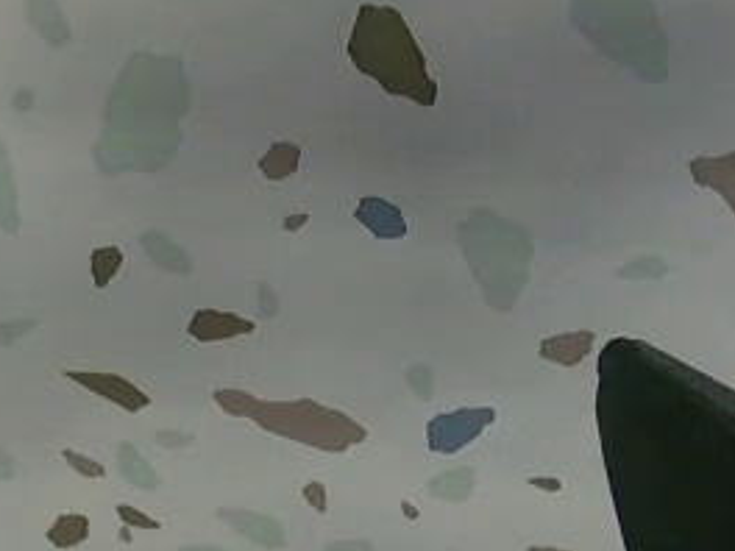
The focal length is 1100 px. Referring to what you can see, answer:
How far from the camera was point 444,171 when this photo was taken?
19.1 cm

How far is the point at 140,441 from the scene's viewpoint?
0.776 ft

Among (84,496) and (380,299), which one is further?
(84,496)

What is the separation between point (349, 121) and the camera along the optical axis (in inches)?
7.40

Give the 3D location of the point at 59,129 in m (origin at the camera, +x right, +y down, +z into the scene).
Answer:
(-0.057, -0.027, 0.197)

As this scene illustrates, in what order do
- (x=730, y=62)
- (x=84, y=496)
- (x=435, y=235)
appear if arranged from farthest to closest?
(x=84, y=496) > (x=435, y=235) > (x=730, y=62)

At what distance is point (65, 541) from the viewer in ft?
0.847

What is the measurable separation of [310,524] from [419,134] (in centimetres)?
9.8

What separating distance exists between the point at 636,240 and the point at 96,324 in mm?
107

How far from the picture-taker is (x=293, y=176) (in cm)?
19.5

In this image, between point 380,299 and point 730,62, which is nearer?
point 730,62

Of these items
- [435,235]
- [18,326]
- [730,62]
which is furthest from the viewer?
[18,326]

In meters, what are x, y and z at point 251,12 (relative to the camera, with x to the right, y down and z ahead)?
(-0.019, -0.044, 0.180)

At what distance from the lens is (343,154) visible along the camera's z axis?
19.2 cm

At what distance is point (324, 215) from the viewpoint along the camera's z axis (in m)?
0.199

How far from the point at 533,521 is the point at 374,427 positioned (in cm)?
3.9

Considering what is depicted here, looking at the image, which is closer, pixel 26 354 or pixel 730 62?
pixel 730 62

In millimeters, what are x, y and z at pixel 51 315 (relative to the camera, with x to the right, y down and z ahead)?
(-65, 8, 221)

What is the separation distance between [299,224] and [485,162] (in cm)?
3.6

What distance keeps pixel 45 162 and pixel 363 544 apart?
10.7 centimetres

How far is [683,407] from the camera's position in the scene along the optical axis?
0.400 ft

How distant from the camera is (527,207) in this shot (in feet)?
0.630

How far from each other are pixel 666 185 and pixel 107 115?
0.098 m
